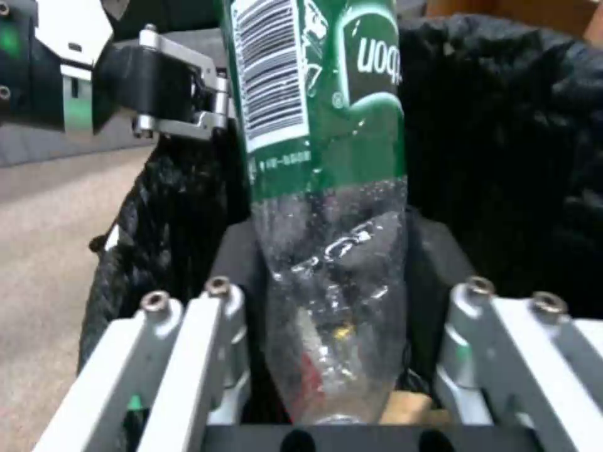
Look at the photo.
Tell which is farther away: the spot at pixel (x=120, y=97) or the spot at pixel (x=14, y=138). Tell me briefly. The spot at pixel (x=14, y=138), by depth.
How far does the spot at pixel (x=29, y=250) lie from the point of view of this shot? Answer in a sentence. Its depth is about 0.535 metres.
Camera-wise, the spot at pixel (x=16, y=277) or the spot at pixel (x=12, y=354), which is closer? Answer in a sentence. The spot at pixel (x=12, y=354) is closer to the camera.
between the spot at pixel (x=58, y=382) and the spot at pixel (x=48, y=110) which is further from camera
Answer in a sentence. That would be the spot at pixel (x=58, y=382).
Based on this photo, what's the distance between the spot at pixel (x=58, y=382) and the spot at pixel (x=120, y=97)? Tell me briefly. Roughly 0.391 metres.
